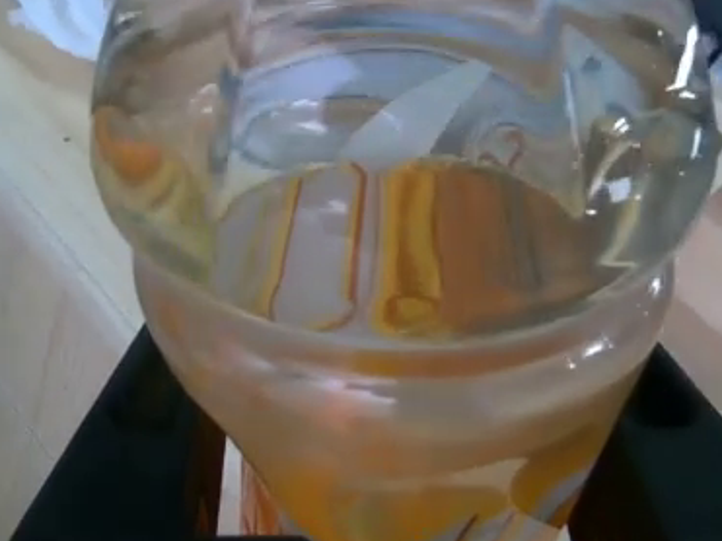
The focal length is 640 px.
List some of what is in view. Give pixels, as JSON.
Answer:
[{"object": "bottle", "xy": [394, 263]}]

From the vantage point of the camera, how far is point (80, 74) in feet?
1.38

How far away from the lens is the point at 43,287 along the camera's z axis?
326 mm

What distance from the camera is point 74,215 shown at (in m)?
0.33

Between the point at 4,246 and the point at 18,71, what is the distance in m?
0.13

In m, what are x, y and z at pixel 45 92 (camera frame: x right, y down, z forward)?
(-0.200, -0.113, 0.392)

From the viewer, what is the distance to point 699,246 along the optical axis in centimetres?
56.8

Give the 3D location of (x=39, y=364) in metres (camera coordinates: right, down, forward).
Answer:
(-0.186, 0.055, 0.360)

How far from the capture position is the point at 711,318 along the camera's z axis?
57.9 cm

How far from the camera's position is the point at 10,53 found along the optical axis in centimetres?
40.5

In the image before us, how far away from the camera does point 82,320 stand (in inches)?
12.19

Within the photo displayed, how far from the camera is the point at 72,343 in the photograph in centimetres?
32.4
